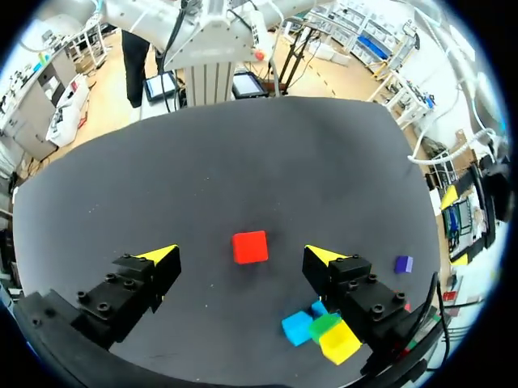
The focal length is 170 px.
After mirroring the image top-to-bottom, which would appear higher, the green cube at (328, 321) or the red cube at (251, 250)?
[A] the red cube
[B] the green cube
B
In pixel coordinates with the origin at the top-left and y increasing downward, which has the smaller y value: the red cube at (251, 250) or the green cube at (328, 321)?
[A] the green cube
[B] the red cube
B
